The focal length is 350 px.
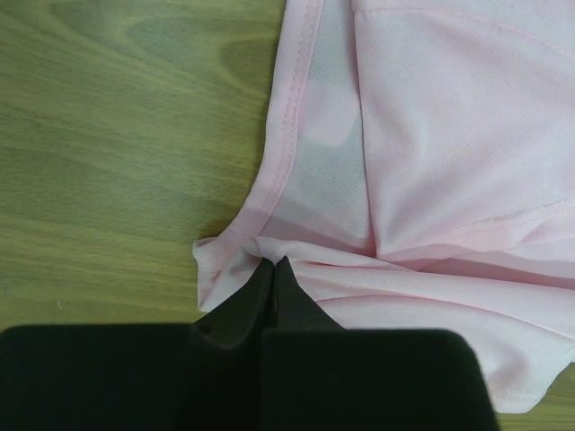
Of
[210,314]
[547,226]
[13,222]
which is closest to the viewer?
[210,314]

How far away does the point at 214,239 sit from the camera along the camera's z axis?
176 mm

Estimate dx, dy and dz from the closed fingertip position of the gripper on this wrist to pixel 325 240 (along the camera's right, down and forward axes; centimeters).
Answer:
(2.4, -0.6, 3.4)

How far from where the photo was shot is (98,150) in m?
0.153

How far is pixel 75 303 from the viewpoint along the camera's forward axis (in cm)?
18.4

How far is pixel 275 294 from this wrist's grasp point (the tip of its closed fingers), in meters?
0.048

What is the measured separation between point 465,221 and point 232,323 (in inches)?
5.89

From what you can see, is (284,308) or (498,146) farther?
(498,146)

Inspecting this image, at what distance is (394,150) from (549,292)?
0.464 feet

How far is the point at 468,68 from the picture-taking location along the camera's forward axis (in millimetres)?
155

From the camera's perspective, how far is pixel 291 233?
18.0 cm

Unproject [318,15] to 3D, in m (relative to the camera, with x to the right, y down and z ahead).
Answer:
(0.011, -0.082, 0.140)

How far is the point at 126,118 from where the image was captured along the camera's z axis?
14.8 cm

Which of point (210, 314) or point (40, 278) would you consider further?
point (40, 278)

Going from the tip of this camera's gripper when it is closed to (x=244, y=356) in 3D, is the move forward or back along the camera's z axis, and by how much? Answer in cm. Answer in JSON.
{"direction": "back", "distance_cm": 10.5}

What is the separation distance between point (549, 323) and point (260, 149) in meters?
0.209

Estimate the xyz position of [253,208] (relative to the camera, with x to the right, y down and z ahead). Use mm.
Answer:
(-18, -6, 171)

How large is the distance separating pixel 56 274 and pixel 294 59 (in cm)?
15.5

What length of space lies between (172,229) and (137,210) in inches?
0.72

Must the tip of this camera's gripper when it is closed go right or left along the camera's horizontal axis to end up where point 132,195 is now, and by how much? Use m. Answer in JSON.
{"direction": "left", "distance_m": 0.067}

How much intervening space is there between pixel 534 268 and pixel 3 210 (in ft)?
0.921

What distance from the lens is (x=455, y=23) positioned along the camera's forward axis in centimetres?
14.6

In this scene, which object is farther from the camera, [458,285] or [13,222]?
[458,285]

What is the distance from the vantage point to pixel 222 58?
0.470 feet

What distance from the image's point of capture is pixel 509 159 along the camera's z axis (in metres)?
0.172

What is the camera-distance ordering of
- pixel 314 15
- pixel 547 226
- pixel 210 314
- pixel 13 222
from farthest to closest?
pixel 547 226
pixel 13 222
pixel 314 15
pixel 210 314

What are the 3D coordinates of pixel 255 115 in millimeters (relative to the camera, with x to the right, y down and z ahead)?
(-15, -46, 154)
